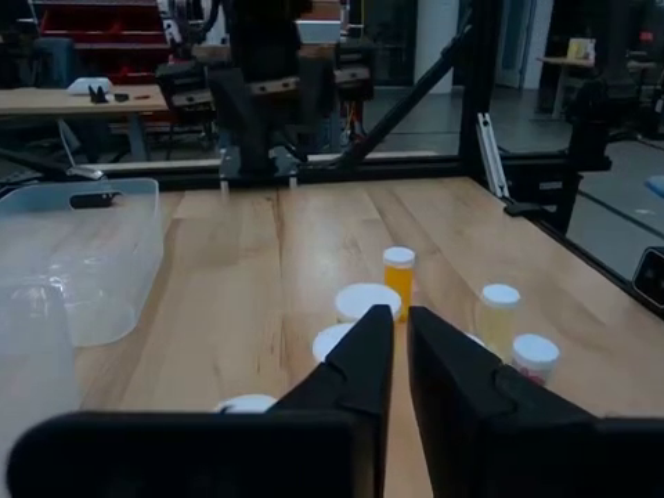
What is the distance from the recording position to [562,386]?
0.309m

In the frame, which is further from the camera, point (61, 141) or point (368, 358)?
point (61, 141)

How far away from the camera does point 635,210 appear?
2556mm

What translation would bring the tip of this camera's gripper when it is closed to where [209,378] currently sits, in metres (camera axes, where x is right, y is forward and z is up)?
(-0.107, 0.223, -0.074)

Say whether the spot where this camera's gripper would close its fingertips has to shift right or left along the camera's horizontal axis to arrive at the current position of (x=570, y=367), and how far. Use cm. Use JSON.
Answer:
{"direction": "right", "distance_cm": 16.4}

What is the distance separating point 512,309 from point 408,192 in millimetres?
396

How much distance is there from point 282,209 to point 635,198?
2.950 meters

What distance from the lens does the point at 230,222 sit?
1.945 ft

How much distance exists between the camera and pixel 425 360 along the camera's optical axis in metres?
0.084

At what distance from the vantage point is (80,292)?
0.387 m

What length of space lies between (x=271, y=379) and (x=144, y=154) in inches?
100.32

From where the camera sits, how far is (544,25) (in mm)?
4252

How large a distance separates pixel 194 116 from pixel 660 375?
43.0 centimetres

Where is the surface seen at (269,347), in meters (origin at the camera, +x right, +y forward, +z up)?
(-0.049, 0.361, -0.079)

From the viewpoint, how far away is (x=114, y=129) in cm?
337.6

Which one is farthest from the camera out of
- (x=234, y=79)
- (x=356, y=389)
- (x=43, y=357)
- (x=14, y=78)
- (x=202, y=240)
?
(x=14, y=78)

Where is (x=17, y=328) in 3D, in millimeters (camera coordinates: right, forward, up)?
(-198, 296, -50)

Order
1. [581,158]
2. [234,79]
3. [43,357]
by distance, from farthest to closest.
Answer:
[581,158], [234,79], [43,357]

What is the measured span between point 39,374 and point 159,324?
9.2cm

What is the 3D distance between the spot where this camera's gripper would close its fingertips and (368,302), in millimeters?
190

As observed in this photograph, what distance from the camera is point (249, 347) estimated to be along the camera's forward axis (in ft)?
1.185

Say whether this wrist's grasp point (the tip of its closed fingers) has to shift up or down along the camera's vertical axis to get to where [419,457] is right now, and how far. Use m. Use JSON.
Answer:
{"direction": "down", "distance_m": 0.105}

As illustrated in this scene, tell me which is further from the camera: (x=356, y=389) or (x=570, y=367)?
(x=570, y=367)

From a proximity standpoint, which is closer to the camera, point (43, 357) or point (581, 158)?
point (43, 357)

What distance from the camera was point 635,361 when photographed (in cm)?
32.9

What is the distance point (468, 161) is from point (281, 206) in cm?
32.9

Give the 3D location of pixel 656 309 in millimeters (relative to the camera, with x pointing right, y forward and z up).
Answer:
(293, 380, -54)
